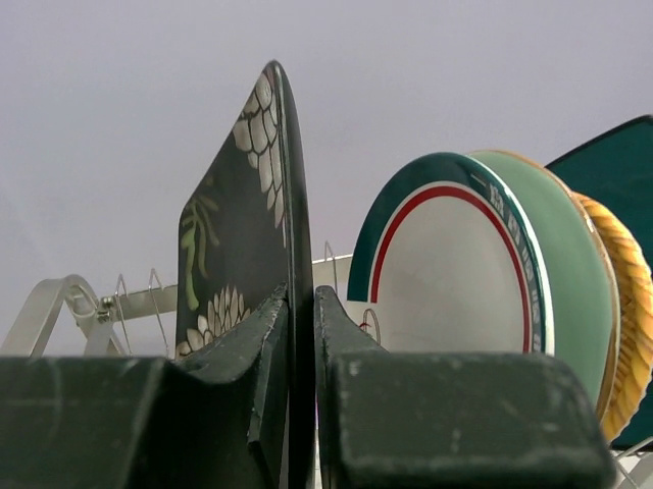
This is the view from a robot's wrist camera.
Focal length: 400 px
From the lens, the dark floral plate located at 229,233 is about twenty centimetres away.
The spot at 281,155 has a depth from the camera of sixteen centimetres.
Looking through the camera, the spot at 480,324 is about twenty-one centimetres away.
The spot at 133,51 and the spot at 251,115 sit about twenty-one centimetres from each other.
